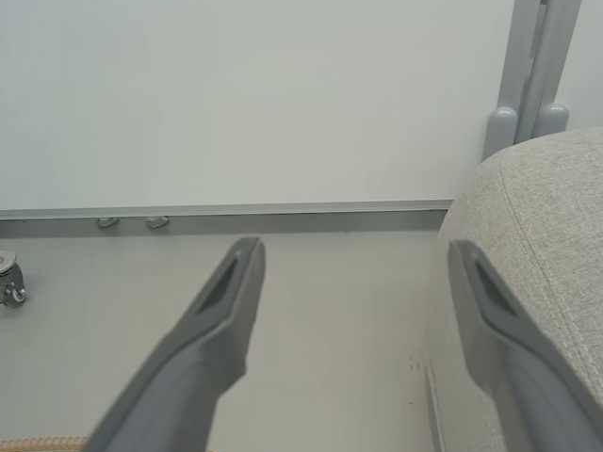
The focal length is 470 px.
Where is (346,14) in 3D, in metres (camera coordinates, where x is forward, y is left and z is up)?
(0.542, -0.054, 0.252)

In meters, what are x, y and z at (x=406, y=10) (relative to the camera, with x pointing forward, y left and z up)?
(0.532, -0.125, 0.255)

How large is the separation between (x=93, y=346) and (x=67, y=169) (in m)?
0.269

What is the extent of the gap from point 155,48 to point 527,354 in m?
0.613

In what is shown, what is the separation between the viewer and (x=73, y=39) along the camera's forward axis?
1.938 ft

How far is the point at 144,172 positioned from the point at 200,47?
0.225m

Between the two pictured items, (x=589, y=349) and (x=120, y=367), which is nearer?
(x=589, y=349)

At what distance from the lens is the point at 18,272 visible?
0.722m

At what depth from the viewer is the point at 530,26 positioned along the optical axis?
53.1 cm

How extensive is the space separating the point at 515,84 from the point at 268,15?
327 millimetres

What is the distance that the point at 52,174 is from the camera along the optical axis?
28.96 inches

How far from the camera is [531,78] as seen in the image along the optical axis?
0.574 metres

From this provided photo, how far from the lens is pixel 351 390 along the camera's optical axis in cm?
56.1

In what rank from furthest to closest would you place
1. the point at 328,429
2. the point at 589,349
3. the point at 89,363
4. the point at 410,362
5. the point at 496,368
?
the point at 89,363 > the point at 410,362 > the point at 328,429 > the point at 589,349 > the point at 496,368

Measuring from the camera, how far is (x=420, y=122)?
623 millimetres

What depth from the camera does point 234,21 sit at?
559 mm

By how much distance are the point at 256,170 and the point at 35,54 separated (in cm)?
32.1

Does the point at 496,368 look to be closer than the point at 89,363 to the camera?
Yes

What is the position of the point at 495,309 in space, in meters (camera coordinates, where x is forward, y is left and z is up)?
(0.083, -0.036, -0.015)

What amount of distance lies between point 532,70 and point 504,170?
0.306 meters

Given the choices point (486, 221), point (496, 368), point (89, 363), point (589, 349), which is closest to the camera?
point (496, 368)

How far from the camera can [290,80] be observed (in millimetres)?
601
